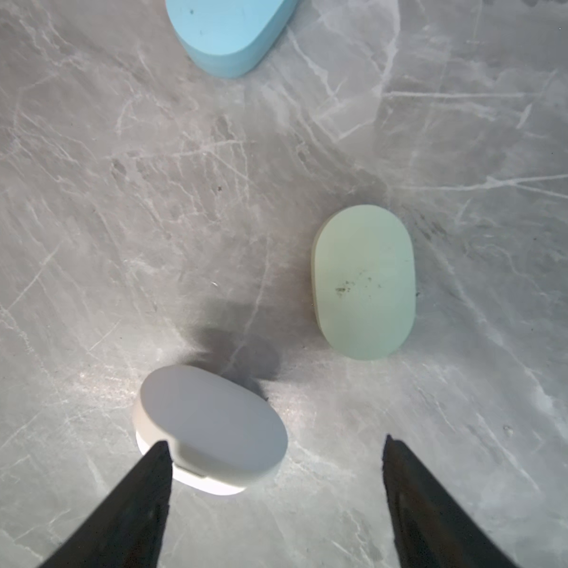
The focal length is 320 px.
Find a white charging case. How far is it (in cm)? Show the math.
Position in the image: (220, 427)
Edges: (137, 399), (278, 465)
Size in pixels = sqrt((278 - 137)^2 + (465 - 399)^2) = 156 px
Actual size: about 5.6 cm
Distance from the camera = focal length * actual size / size in pixels = 320 * 5.6 / 156 = 11.5 cm
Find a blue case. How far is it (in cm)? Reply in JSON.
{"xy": [227, 32], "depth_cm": 11.8}
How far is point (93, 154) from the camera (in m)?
0.145
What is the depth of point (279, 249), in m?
0.150
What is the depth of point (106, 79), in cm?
14.2
